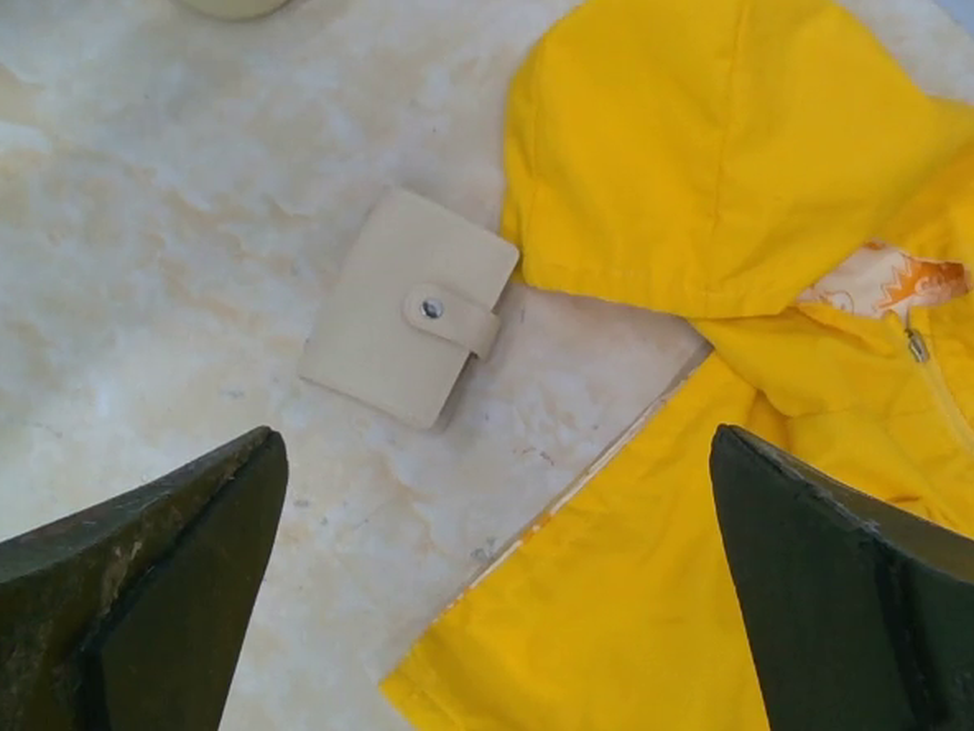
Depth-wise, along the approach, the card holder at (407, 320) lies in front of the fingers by 13.8 cm.
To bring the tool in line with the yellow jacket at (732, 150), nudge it right.
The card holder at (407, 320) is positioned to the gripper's left.
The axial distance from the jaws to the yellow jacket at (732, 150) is 19.7 cm.
